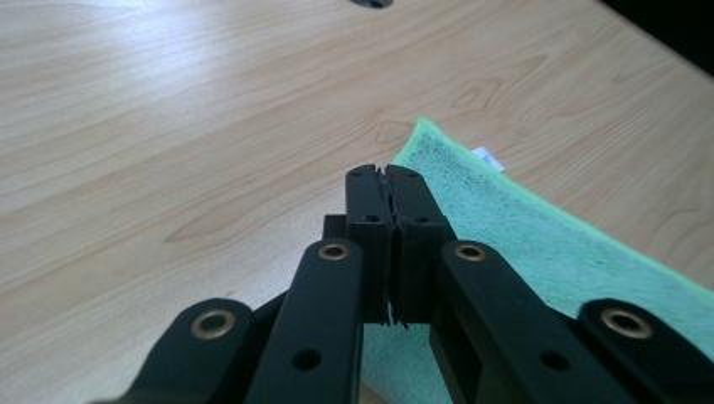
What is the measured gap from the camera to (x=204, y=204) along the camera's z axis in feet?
0.582

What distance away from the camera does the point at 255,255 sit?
0.170m

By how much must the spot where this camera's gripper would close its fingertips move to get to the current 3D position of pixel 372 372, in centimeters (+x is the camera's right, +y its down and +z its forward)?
(-0.3, 6.9, 3.9)

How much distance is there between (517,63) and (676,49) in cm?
21.2

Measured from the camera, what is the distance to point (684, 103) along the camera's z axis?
320 mm

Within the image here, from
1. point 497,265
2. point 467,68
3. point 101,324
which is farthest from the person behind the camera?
point 467,68

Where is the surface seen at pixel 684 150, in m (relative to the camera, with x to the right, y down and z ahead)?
(0.257, -0.041, 0.284)

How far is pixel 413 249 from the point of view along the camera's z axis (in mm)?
82

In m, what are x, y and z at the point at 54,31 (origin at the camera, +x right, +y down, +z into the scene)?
(-0.178, -0.101, 0.213)

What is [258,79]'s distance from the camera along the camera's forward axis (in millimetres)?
227

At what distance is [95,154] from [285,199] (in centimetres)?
9.6

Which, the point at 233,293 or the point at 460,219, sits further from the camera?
the point at 460,219

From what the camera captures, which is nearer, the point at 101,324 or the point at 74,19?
the point at 101,324

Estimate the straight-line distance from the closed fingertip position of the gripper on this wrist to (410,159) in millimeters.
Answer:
111

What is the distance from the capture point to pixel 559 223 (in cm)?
21.8

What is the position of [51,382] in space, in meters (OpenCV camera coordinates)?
(-0.110, 0.065, 0.130)

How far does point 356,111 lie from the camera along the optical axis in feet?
0.757

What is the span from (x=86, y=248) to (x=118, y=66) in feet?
0.376

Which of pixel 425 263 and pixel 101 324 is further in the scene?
pixel 101 324

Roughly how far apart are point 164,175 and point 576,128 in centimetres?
27.6

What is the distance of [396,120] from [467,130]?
0.049 m

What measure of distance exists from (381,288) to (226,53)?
0.687 feet

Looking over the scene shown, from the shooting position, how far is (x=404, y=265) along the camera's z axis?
0.082 m

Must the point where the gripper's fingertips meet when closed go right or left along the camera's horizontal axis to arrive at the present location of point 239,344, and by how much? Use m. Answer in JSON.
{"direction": "left", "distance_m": 0.028}

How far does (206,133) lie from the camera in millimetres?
199

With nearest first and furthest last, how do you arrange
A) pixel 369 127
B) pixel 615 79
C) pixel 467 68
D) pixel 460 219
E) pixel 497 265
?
pixel 497 265
pixel 460 219
pixel 369 127
pixel 467 68
pixel 615 79

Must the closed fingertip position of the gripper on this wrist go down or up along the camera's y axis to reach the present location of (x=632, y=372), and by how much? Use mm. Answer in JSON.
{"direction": "down", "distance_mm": 22}
